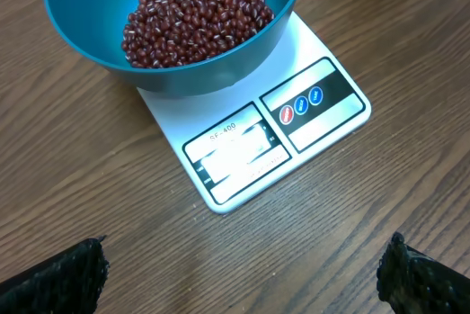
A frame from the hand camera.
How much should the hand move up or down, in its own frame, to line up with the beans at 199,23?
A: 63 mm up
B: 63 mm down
A: 63 mm up
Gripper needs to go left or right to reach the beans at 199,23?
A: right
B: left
B: left
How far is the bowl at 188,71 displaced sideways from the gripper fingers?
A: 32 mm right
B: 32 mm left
B: 32 mm left
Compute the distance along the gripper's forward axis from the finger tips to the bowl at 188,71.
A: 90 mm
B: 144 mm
A: 90 mm
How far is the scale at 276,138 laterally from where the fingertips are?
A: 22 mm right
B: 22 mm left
A: 22 mm right
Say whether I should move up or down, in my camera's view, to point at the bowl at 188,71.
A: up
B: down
A: up
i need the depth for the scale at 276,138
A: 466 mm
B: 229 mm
B: 229 mm
